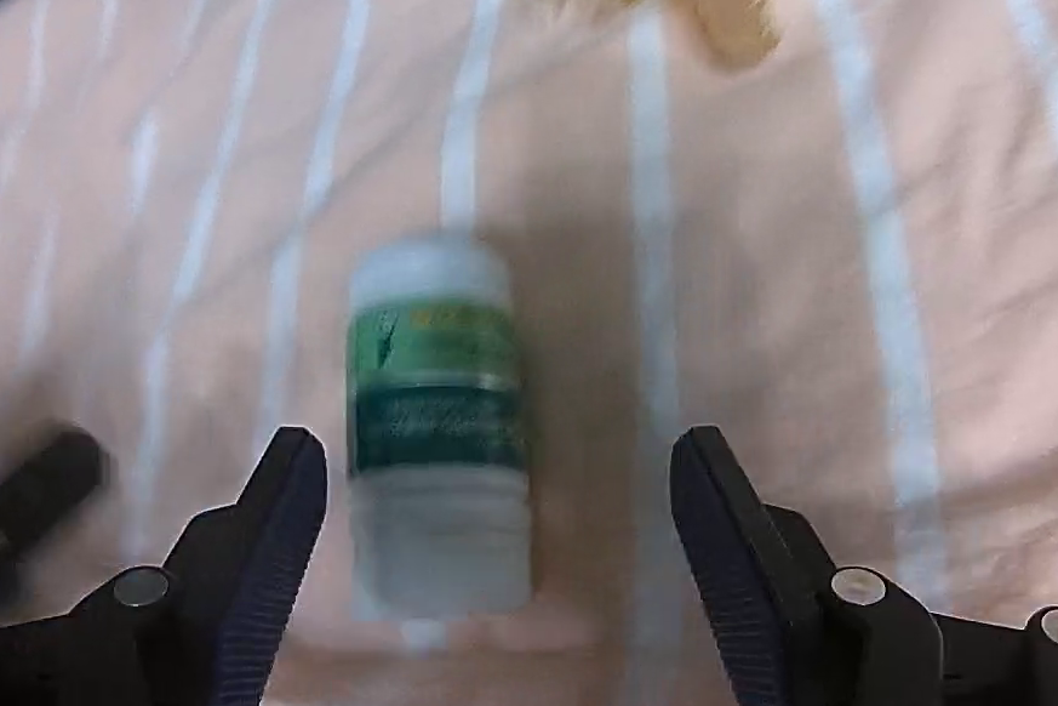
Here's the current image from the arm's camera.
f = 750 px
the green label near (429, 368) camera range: 15.8 cm
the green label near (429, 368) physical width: 3.8 cm
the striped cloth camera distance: 13.8 cm
